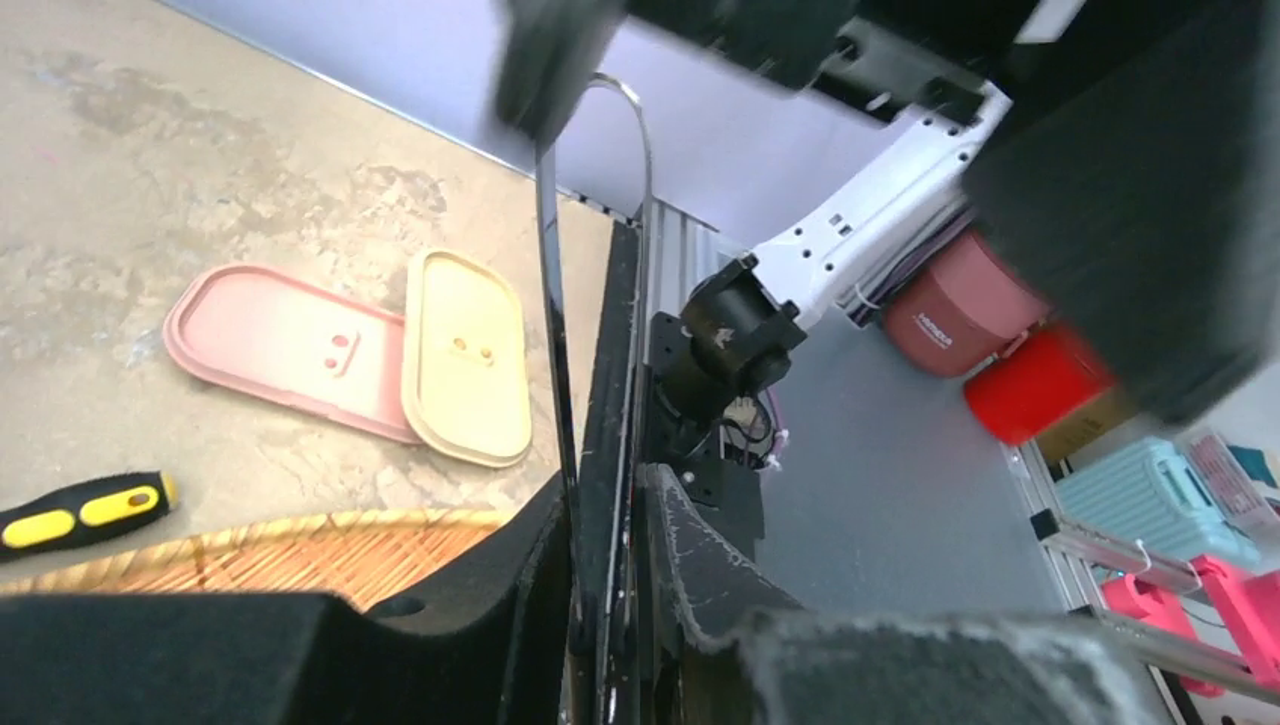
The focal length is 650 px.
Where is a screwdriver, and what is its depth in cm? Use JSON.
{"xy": [91, 512], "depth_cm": 29.8}
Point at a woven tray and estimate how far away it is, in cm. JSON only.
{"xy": [358, 555], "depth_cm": 34.5}
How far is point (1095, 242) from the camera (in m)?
0.077
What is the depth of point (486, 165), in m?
0.664
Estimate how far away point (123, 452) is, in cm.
34.5
